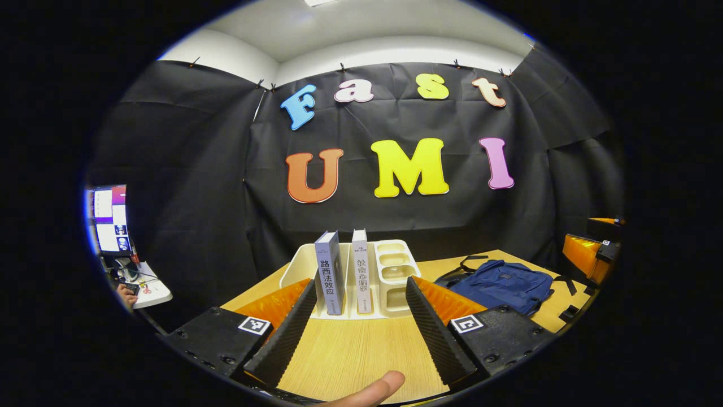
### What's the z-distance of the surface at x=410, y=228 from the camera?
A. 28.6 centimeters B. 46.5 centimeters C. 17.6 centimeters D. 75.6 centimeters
D. 75.6 centimeters

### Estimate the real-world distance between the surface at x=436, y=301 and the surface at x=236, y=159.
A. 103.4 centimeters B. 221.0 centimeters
A. 103.4 centimeters

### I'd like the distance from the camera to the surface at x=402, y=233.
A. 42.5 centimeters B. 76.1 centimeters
B. 76.1 centimeters

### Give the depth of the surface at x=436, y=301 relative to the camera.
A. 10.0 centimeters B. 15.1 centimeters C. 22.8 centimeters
A. 10.0 centimeters

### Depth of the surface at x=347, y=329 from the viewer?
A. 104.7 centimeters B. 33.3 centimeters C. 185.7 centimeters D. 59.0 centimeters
B. 33.3 centimeters

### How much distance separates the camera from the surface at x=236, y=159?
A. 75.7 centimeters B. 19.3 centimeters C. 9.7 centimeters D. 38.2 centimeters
A. 75.7 centimeters

